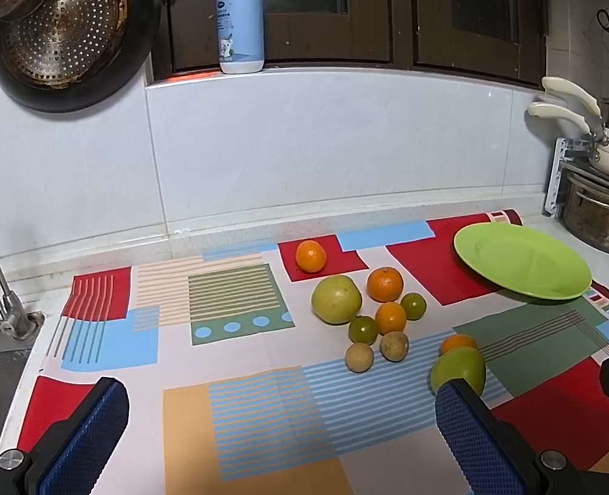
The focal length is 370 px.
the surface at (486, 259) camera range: 0.49m.
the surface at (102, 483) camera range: 0.21m.
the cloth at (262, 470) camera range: 0.23m.
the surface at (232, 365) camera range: 0.33m.
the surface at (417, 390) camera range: 0.30m.
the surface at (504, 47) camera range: 0.58m.
